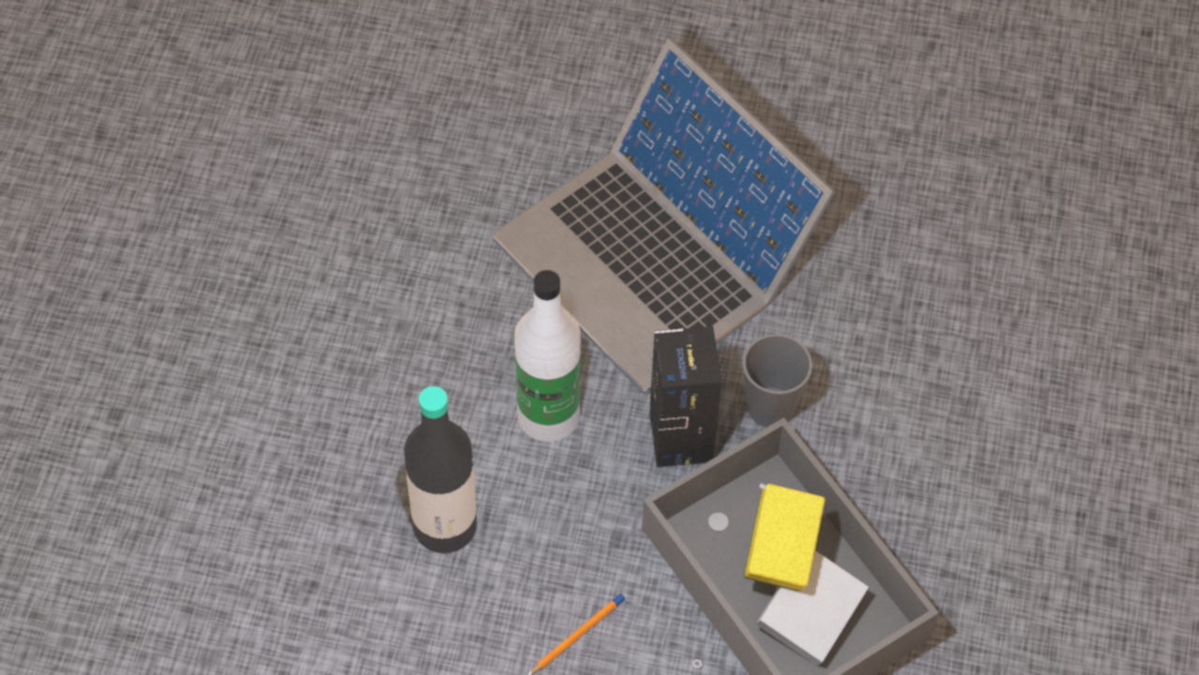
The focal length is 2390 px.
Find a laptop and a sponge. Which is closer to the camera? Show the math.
Laptop: at (673, 219), depth ≈ 304.2 cm
Sponge: at (784, 537), depth ≈ 270.9 cm
Compare the depths: 270.9 < 304.2
Answer: sponge
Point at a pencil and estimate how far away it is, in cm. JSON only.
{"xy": [578, 633], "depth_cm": 274.9}
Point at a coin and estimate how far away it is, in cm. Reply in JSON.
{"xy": [717, 521], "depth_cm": 282.9}
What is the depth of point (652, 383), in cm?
282.8
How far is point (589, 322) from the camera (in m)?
2.961
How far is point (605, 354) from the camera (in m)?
2.946
